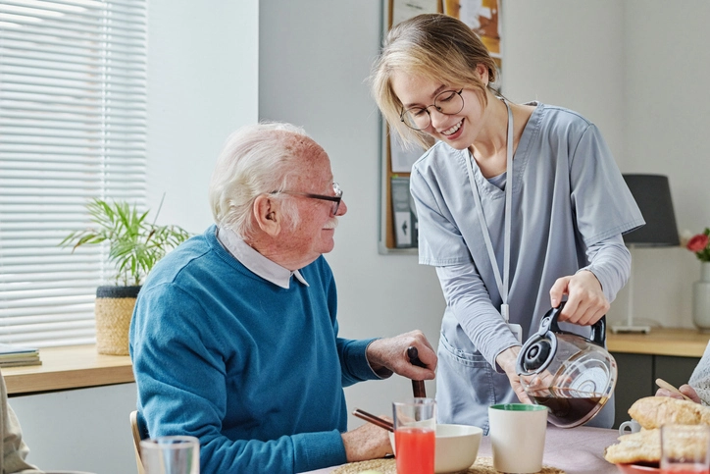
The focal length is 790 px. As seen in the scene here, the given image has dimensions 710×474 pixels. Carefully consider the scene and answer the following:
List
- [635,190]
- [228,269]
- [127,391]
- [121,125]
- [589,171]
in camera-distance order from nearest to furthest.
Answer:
[228,269]
[589,171]
[127,391]
[121,125]
[635,190]

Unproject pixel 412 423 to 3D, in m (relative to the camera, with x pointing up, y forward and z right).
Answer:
(-0.26, 1.10, 0.08)

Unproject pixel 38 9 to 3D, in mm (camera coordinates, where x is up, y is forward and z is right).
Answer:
(734, 2553, -1020)

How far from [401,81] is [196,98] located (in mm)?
1150

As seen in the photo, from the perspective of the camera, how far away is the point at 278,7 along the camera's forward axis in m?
2.55

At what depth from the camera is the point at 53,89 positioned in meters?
2.59

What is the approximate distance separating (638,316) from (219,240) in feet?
9.57

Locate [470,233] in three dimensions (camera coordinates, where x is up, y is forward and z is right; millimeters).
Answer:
(9, 1861, 271)

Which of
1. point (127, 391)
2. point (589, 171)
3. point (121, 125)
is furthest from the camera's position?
point (121, 125)

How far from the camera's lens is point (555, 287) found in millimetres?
1453

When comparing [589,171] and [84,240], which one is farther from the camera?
[84,240]

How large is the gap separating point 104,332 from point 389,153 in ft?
3.85

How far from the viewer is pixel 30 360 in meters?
2.19

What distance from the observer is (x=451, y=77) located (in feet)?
5.42

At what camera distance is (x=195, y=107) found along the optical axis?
2668mm

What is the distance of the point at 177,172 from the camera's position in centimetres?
271

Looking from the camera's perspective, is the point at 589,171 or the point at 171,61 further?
the point at 171,61

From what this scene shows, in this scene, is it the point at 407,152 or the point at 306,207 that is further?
the point at 407,152

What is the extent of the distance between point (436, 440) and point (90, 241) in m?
1.66

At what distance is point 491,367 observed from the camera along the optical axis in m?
1.83

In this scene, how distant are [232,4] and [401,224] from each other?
982 mm

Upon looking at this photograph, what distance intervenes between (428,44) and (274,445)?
2.88ft

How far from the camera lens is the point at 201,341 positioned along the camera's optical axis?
134 centimetres
